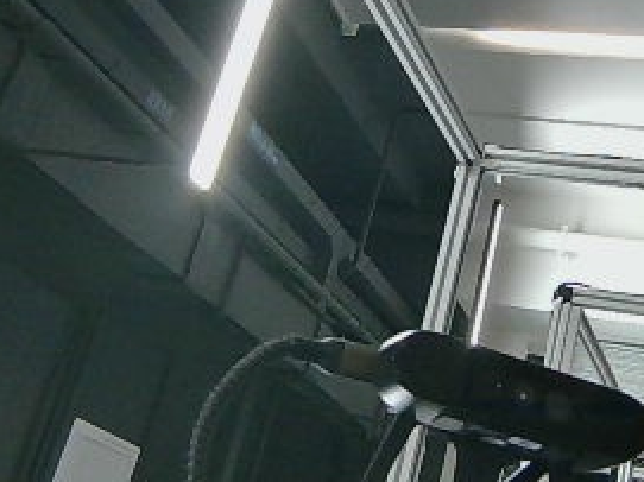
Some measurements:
Which object, point (405, 41) or point (540, 167), has more distance to the camera? Point (540, 167)
Estimate how far from the lens point (607, 452) is. Measure in centimeters. 38 centimeters
What's the straight distance from point (405, 41) over to point (607, 452)? Measure in centimeters. 85 centimeters
How far back from the lens is point (502, 466)? Measure in centimeters. 38 centimeters
Work out how far point (526, 400) is from the camera's viewpoint. Measure in centimeters. 36 centimeters
Need depth of point (528, 416) from the camera. Measure in centimeters. 36 centimeters
